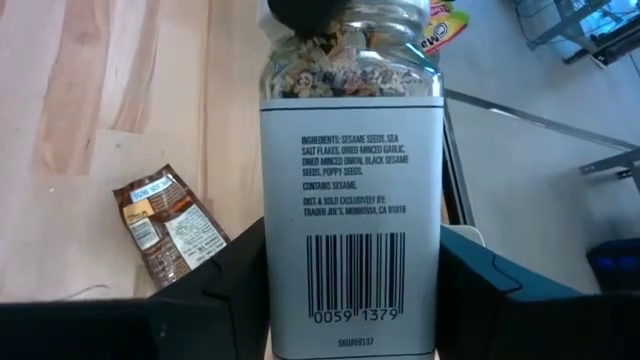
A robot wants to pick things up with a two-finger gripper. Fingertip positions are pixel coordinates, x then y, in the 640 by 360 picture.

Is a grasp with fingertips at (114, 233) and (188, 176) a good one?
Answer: Yes

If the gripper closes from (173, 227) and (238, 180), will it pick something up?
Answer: No

